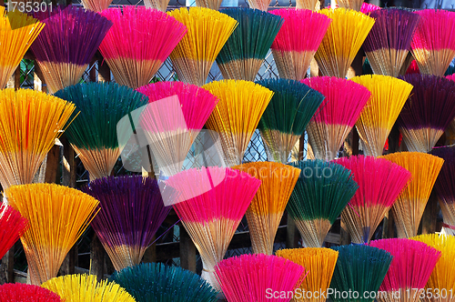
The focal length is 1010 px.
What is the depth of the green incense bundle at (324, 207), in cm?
296.3
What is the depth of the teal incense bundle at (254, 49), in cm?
315.0
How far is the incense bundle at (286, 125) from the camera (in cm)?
305.1
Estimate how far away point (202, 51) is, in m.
3.085
